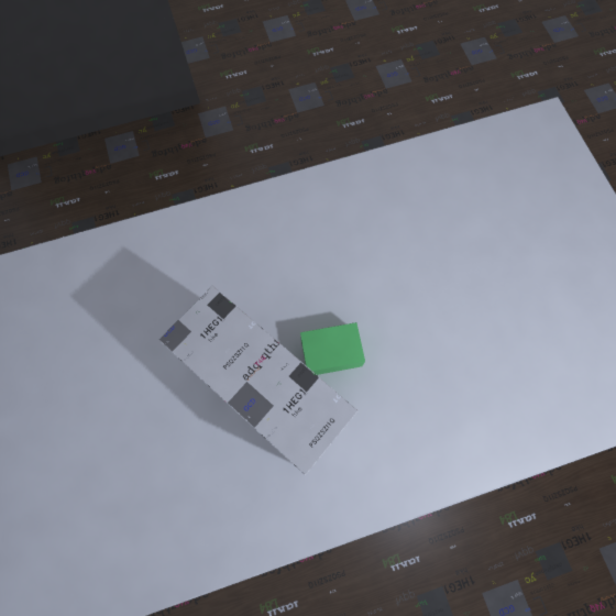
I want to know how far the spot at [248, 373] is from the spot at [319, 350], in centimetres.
13
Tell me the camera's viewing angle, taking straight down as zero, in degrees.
17
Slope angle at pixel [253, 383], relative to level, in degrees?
0
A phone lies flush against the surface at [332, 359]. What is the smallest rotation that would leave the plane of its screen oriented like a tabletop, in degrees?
0
